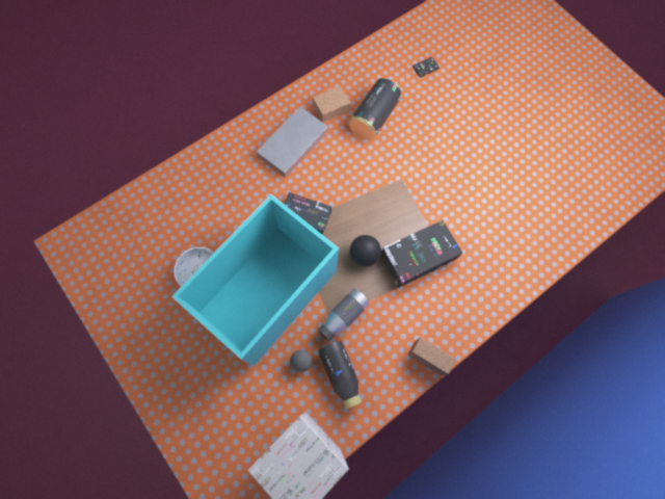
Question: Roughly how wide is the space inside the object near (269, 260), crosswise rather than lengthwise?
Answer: ~13.9 centimetres.

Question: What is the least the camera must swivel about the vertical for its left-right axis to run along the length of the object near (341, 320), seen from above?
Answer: ~45 degrees.

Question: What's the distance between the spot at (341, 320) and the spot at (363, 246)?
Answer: ~14.2 centimetres.

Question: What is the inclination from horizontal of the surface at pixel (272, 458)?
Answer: ~0 degrees.

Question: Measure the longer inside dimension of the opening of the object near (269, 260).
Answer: ~22.2 centimetres.

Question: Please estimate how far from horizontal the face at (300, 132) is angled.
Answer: ~0 degrees.

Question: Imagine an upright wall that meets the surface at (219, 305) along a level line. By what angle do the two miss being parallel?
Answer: ~90 degrees.

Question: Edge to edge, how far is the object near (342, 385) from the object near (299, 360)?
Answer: ~1.5 centimetres.

